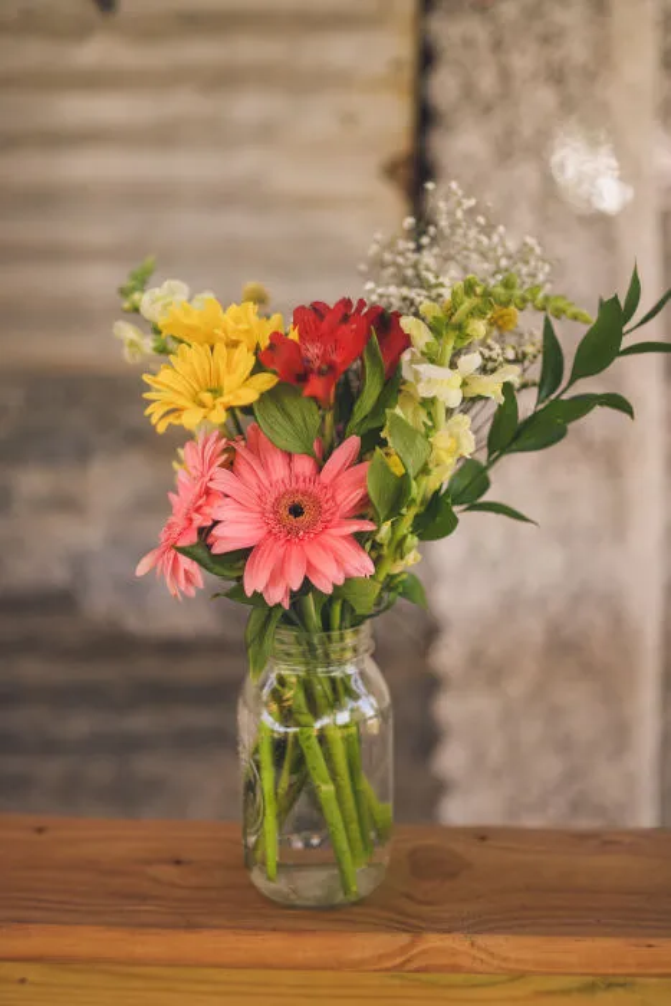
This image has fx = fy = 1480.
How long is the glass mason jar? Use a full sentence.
Tip to tip, the glass mason jar measures about 17.4 cm.
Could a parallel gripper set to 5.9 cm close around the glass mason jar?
No.
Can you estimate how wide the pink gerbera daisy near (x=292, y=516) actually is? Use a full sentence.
To grasp the pink gerbera daisy near (x=292, y=516), the gripper must open about 10.4 cm.
